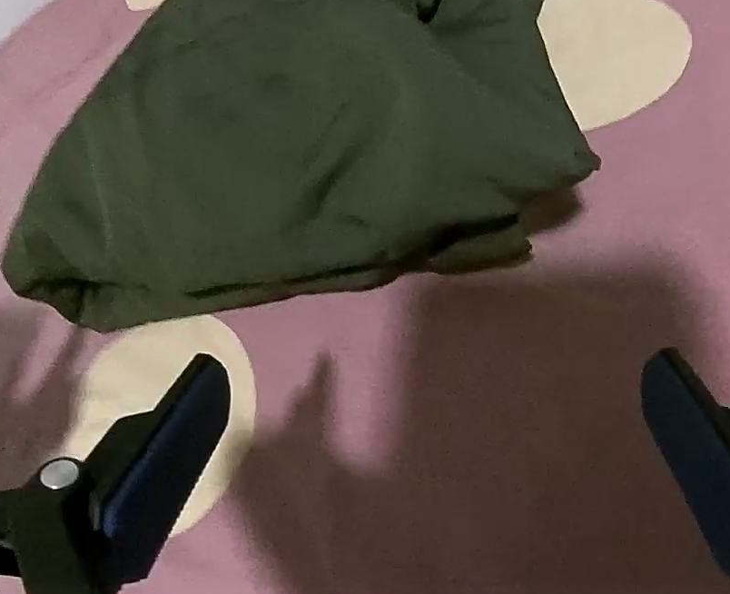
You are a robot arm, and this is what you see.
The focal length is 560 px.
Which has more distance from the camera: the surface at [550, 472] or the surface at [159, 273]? The surface at [159, 273].
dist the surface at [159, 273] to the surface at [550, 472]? 16.0 centimeters.
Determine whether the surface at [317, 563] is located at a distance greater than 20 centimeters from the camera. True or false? False.
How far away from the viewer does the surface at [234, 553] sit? 17.9 centimeters.
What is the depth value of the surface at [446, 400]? 16.9 centimeters.
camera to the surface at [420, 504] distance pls 15.8 centimeters.
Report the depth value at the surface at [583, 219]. 17.3 centimeters.
